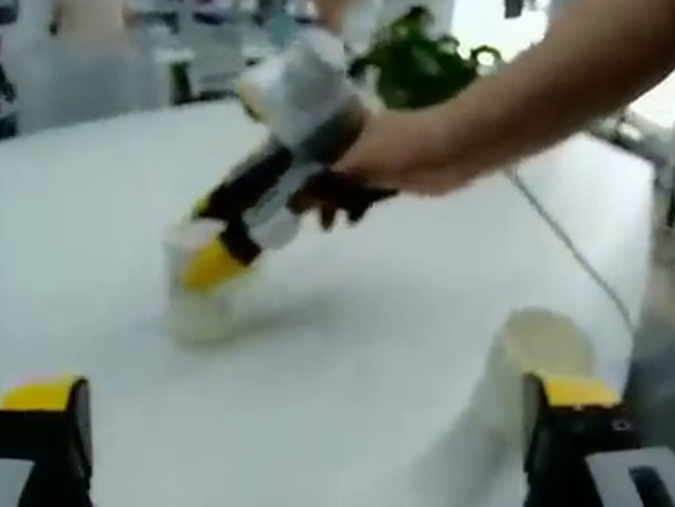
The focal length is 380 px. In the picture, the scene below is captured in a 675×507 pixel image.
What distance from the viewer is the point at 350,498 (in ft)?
0.704

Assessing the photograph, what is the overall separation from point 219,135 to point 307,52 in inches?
26.08

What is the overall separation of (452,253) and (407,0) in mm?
6531

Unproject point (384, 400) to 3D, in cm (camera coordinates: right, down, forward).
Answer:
(3.9, 11.7, 28.8)

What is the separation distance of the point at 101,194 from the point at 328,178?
443mm

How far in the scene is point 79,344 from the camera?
0.275m

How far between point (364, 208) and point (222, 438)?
0.215 m

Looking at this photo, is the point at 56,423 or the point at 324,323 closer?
the point at 56,423

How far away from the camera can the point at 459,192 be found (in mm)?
671

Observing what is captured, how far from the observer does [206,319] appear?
299 mm

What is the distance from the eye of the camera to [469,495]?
0.219 m

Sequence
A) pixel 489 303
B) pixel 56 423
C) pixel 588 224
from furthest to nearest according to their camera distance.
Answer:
pixel 588 224 → pixel 489 303 → pixel 56 423

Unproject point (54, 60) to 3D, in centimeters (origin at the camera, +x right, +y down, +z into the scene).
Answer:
(-75.6, -51.0, 71.6)

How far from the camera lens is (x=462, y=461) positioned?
0.243m

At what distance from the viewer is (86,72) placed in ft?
2.603

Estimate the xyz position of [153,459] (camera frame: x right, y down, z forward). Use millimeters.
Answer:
(-121, 145, 211)

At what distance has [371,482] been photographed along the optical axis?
22.6cm

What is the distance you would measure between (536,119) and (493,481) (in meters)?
0.253

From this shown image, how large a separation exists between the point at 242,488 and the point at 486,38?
6.052 m

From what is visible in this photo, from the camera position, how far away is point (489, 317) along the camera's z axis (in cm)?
38.5

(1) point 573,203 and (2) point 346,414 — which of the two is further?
(1) point 573,203

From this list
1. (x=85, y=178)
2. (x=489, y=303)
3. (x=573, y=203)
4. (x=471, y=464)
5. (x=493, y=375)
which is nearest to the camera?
(x=493, y=375)

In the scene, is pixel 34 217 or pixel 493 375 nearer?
pixel 493 375
